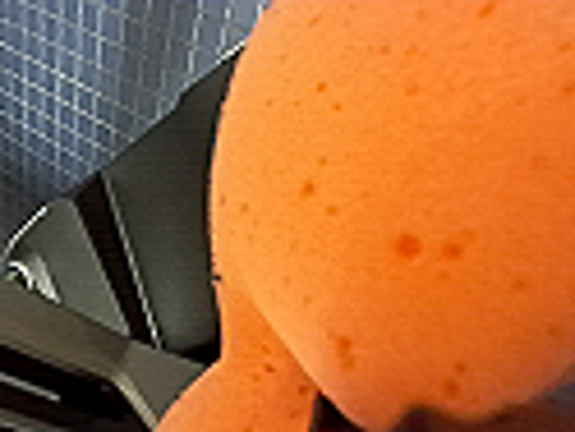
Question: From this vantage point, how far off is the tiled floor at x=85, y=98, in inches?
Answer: 31.4in.

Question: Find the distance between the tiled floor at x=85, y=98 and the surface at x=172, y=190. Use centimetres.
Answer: 50.8cm.

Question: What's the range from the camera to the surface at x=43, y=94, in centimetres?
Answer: 85.1cm.

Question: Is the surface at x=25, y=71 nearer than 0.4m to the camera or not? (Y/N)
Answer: N.

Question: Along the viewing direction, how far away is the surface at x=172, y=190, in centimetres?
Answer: 42.6cm.

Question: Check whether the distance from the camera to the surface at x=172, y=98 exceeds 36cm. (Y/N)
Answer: Y.

